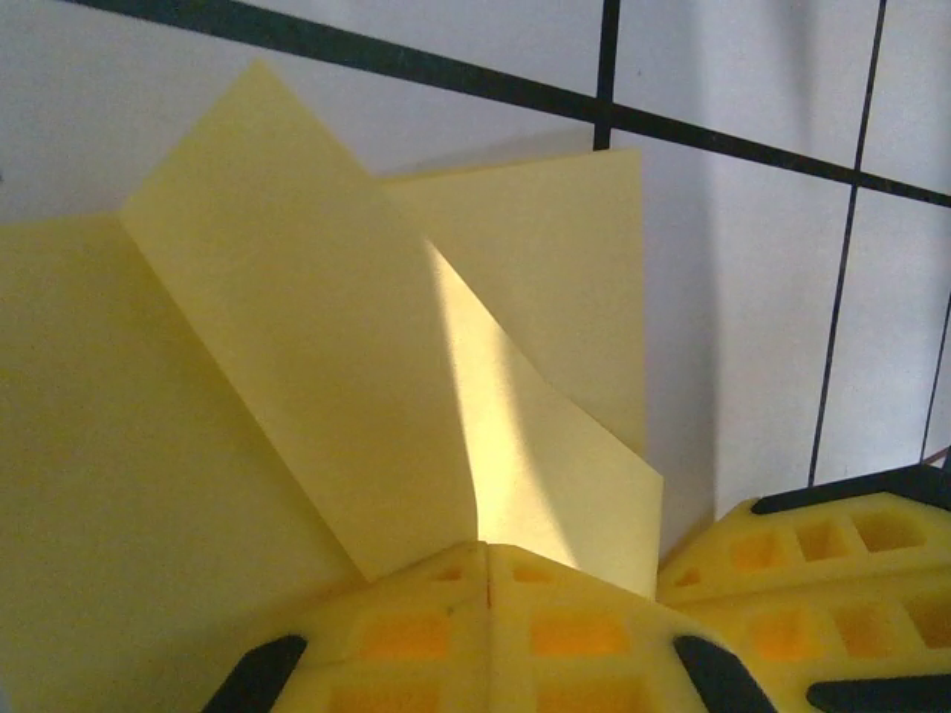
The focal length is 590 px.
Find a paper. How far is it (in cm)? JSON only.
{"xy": [286, 256], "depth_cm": 6.6}
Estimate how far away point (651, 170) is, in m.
0.104
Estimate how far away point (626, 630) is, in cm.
6.7
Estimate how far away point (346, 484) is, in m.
0.075
